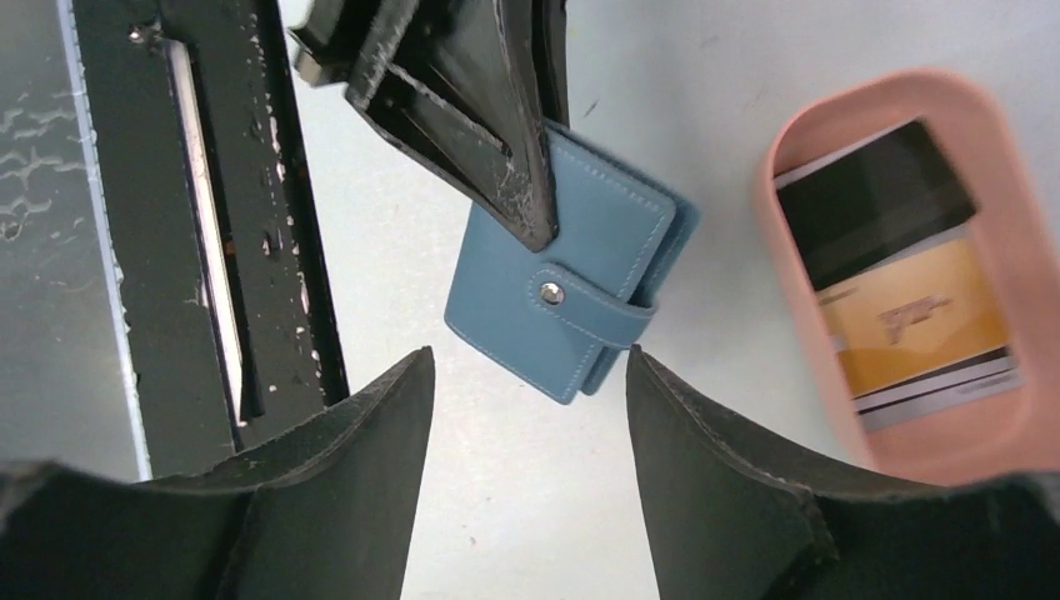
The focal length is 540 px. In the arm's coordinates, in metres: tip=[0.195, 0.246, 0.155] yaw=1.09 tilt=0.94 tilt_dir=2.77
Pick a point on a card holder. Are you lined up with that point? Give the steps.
Card holder: pixel (550, 309)
Spot straight below the gripper: (553, 348)
Gap right in the picture ≈ 0.000 m
Gap up in the picture ≈ 0.016 m
Picture right, in the arm's axes = (cos(yaw), sin(yaw)) = (cos(1.09), sin(1.09)) = (0.462, 0.887)
Picture up, in the arm's axes = (-sin(yaw), cos(yaw)) = (-0.887, 0.462)
Move = gap right * picture right + gap up * picture up = 0.000 * (0.462, 0.887) + 0.016 * (-0.887, 0.462) = (-0.014, 0.007) m
Target = tip + move = (0.195, 0.246) + (-0.014, 0.007) = (0.181, 0.253) m
Distance to move = sqrt((-0.014)^2 + 0.007^2) = 0.016 m
Lined up (within 0.02 m)? 0.016 < 0.02, so yes
